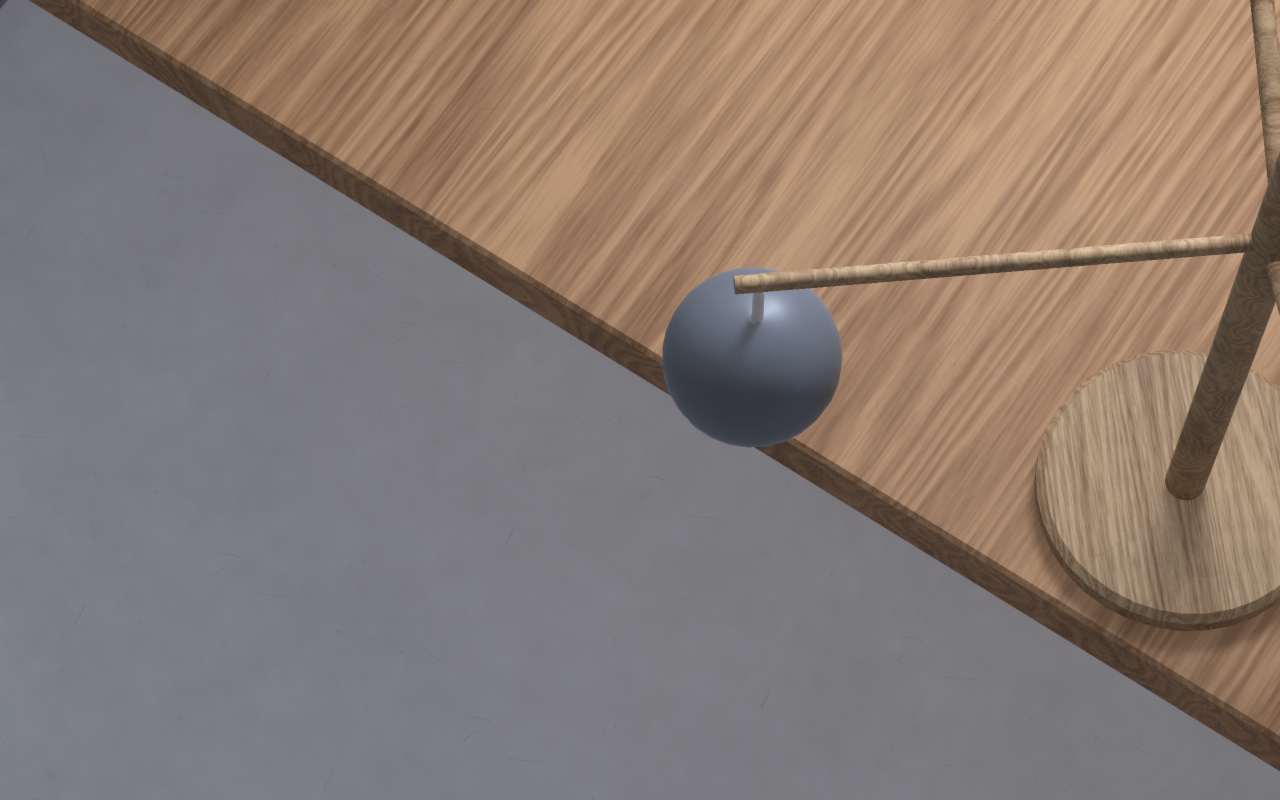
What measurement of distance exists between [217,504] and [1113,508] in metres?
0.97

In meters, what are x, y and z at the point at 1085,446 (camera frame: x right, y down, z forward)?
(0.172, 0.018, 1.275)

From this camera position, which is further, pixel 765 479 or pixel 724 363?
pixel 765 479

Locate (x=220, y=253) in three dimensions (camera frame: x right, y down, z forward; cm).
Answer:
(-27.9, -9.7, 219.7)

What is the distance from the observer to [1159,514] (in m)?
1.26

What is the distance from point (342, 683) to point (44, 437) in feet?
0.86

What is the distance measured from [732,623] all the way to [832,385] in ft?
3.25

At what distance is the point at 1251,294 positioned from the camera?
1098 mm

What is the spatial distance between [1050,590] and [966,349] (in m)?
0.10

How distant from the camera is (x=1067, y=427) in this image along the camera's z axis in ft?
4.19

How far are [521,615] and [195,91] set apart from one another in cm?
77.1

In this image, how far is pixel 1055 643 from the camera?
2080mm

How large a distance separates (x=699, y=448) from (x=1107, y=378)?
2.831ft

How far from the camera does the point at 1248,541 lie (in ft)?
4.13

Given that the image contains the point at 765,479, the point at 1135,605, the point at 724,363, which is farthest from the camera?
the point at 765,479

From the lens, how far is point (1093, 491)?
49.90 inches

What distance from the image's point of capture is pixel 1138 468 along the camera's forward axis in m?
1.27

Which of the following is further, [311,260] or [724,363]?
[311,260]

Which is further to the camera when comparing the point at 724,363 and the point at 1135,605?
the point at 1135,605

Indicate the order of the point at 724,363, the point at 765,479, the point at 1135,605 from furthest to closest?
the point at 765,479, the point at 1135,605, the point at 724,363

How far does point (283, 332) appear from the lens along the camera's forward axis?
7.130ft

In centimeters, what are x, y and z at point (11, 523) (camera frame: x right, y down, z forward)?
(-40.4, 7.9, 212.2)

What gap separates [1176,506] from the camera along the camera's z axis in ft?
4.15
